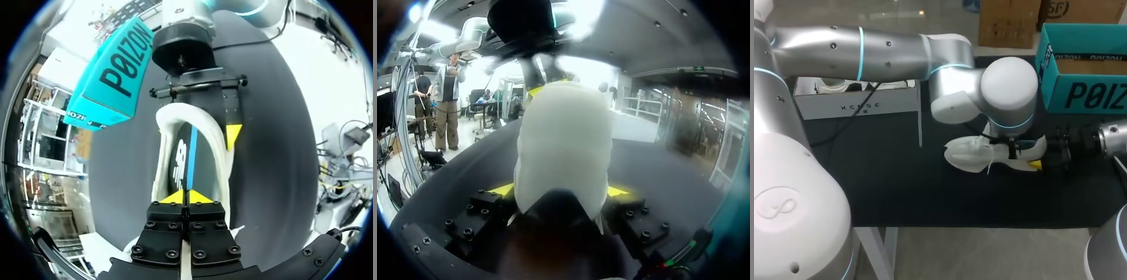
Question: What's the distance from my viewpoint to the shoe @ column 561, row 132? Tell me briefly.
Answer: Looks like 2.7 in.

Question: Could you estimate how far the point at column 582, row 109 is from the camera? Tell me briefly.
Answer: The point at column 582, row 109 sits about 2.6 in away.

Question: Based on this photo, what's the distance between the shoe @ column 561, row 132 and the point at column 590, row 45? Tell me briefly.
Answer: Just about 206.5 in.

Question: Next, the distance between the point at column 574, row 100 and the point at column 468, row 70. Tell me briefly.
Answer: approx 241.0 in

